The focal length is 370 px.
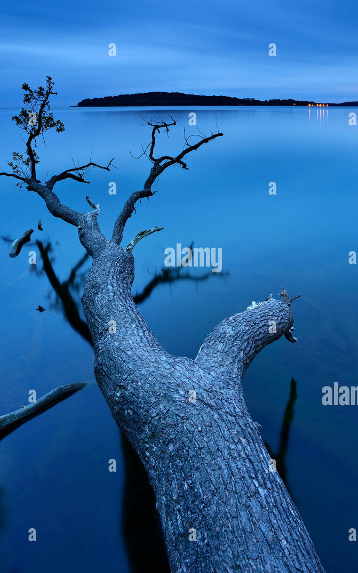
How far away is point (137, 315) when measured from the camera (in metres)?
6.34

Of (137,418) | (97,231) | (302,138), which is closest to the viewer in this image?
(137,418)

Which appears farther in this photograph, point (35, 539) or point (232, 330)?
point (232, 330)

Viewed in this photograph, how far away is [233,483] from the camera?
10.6 ft

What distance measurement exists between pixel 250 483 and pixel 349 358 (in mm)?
4751

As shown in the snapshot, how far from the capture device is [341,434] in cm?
554

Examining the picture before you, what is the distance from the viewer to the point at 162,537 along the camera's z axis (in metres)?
4.28

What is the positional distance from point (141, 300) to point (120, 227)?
249cm

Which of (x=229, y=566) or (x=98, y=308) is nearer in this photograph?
(x=229, y=566)

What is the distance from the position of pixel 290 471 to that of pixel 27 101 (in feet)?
49.9

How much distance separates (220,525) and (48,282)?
999cm

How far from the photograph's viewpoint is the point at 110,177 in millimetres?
28698

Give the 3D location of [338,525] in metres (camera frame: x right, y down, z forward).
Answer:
(1.89, 2.83, 4.38)

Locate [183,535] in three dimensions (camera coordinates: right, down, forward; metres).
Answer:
(0.04, 2.02, 3.05)

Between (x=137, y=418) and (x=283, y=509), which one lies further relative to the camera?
(x=137, y=418)

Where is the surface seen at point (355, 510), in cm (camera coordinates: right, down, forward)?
(215, 274, 452)

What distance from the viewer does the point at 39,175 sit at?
27.5 meters

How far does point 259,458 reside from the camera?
11.9 ft

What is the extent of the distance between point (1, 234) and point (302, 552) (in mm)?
16075

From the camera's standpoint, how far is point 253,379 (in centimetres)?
687

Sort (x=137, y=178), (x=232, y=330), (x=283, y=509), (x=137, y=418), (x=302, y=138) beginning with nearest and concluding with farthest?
(x=283, y=509), (x=137, y=418), (x=232, y=330), (x=137, y=178), (x=302, y=138)

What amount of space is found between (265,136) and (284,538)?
57.3 m

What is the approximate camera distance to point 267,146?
42.0 m
